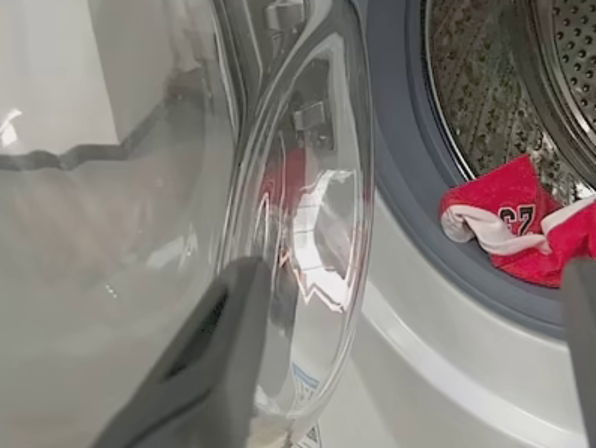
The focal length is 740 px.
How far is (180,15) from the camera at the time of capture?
28.2 cm

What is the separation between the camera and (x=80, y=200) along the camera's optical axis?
10.12 inches

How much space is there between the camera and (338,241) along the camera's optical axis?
380 millimetres

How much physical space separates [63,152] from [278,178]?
0.357 feet

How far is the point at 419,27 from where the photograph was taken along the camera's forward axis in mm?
522

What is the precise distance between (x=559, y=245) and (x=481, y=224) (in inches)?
2.14

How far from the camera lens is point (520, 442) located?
49.0 centimetres

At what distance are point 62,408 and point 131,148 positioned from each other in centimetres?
9.4

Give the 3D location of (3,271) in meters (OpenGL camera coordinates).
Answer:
(-0.092, -0.014, -0.244)

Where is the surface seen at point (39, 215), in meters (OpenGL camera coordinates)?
(-0.084, 0.003, -0.248)

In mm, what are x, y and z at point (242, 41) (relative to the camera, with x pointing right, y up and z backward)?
(-25, 77, -307)

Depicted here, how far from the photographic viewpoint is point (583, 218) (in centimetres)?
47.8

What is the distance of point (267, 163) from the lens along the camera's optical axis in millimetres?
329

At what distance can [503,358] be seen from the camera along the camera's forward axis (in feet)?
1.649

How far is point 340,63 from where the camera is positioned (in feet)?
1.194
